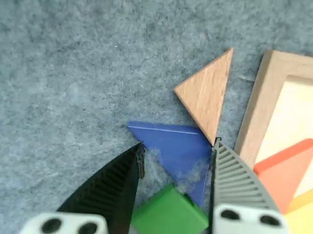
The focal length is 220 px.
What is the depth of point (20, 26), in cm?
10.8
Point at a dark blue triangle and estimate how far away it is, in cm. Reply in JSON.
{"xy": [168, 136], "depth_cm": 12.1}
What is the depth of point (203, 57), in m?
0.112
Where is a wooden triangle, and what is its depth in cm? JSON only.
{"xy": [205, 95], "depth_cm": 10.8}
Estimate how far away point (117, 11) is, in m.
0.106
